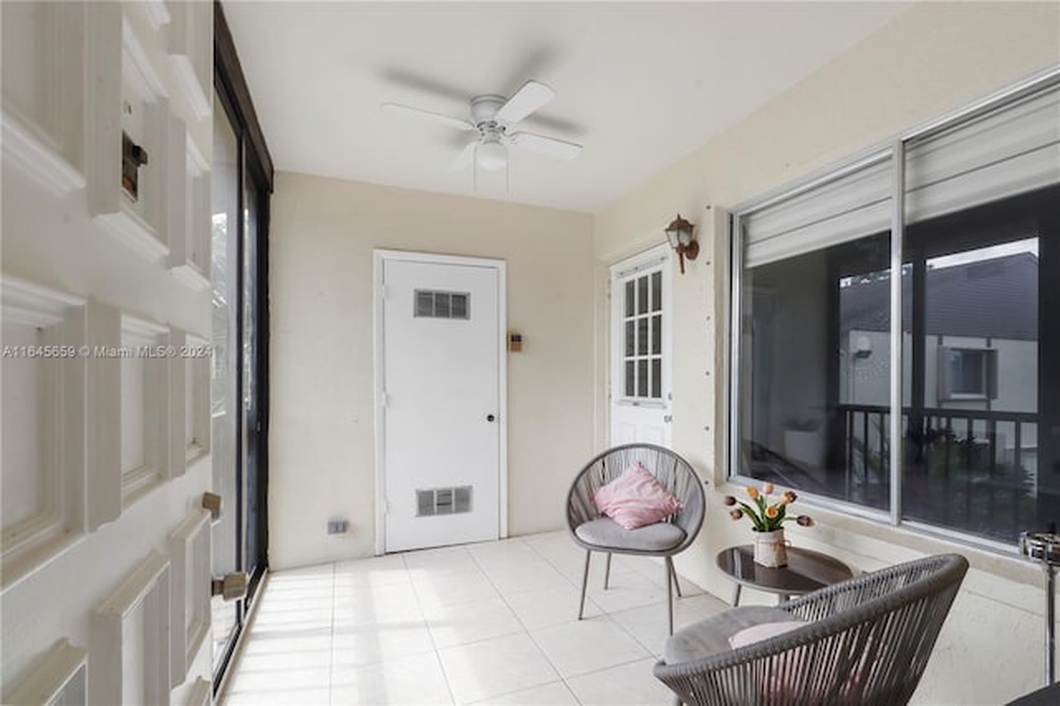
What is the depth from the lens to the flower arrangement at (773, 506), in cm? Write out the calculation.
Opposite edges: (723, 498), (813, 525)
True size parallel to the image plane ≈ 40.0 cm
Size in pixels = √((813 - 723)² + (525 - 498)²) = 94 px
Focal length ≈ 490 px
Depth = focal length × true size / size in pixels = 490 × 40.0 / 94 = 208.5 cm
